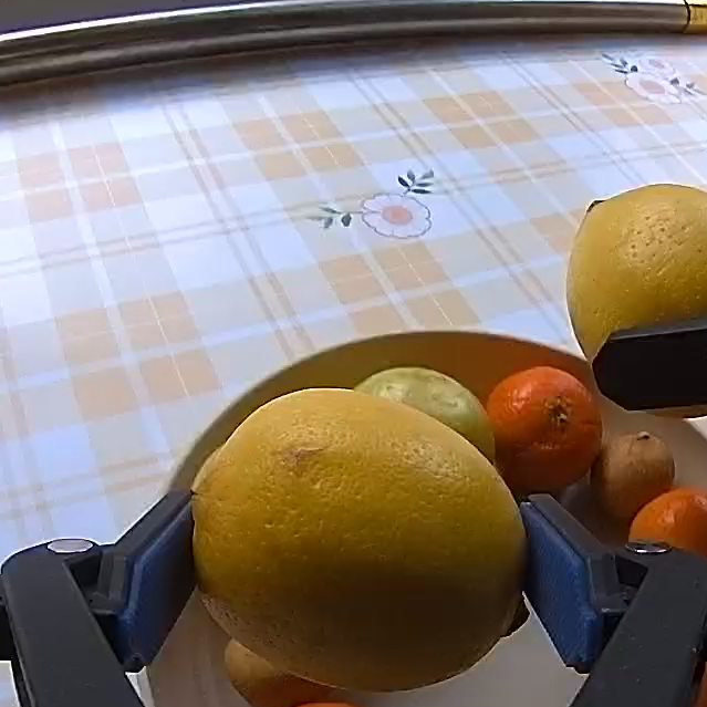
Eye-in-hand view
What sign is the tan bowl at (522,685)'s horizontal offset from centre if rightward counts as positive, negative or positive?
A) negative
B) positive
-> B
If this photo were rotated 360 degrees, which side would the tan bowl at (522,685) be on, right or left?
A) right
B) left
-> A
